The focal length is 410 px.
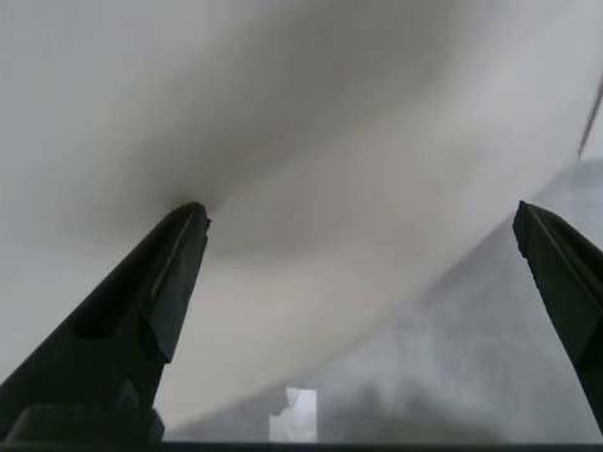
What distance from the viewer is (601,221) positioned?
0.555m

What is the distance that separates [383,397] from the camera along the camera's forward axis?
28.14 inches

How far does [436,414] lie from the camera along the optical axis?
66.0 cm

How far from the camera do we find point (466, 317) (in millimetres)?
652

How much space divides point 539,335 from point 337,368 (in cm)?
35.9

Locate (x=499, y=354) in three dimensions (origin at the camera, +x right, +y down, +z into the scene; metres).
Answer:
(0.310, 0.202, 0.615)

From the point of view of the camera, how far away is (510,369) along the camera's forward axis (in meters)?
0.603

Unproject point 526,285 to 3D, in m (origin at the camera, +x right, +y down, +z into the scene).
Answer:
(0.348, 0.092, 0.603)

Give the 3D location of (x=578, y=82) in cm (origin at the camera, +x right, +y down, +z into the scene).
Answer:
(16.7, -8.7, 23.2)

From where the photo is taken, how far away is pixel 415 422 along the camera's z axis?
0.680m

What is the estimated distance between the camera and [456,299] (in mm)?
666

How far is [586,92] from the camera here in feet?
0.807

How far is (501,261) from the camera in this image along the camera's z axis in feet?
2.073
